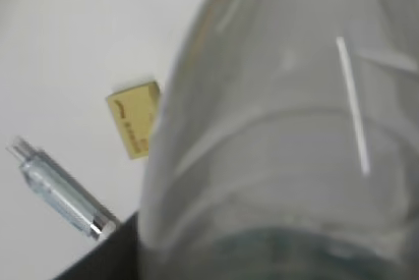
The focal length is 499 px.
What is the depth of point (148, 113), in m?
0.237
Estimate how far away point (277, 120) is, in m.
0.252
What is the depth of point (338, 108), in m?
0.254
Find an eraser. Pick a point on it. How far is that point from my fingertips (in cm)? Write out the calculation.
Where the fingertips would meet: pixel (290, 247), depth ≈ 12.0 cm
Eraser: pixel (133, 119), depth ≈ 23.8 cm
Ahead = object depth - fingertip depth = 23.8 - 12.0 = 11.8 cm
Right of the fingertips ≈ -7.2 cm
Down from the fingertips ≈ -2.6 cm
Total distance = √(ahead² + right² + down²) = √(11.8² + (-7.2)² + (-2.6)²) = 14.1 cm
